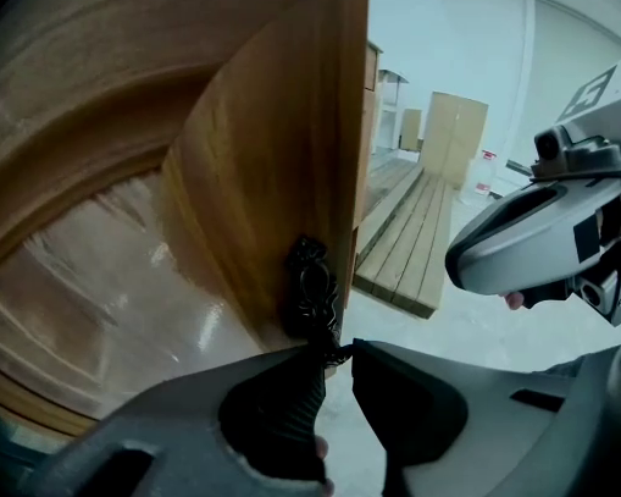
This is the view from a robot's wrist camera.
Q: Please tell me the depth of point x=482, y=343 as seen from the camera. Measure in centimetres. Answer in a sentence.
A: Point x=482, y=343 sits 46.1cm from the camera.
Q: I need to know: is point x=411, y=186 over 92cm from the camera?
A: yep
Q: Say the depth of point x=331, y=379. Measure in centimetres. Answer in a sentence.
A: The range from the camera to point x=331, y=379 is 48.1cm.
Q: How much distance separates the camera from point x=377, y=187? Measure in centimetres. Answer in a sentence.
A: In camera coordinates, point x=377, y=187 has a depth of 108.9cm.
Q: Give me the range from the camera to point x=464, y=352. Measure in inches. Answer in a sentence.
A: The depth of point x=464, y=352 is 18.1in.
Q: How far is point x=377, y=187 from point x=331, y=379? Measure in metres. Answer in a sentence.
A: The estimated distance from point x=331, y=379 to point x=377, y=187 is 1.062m.
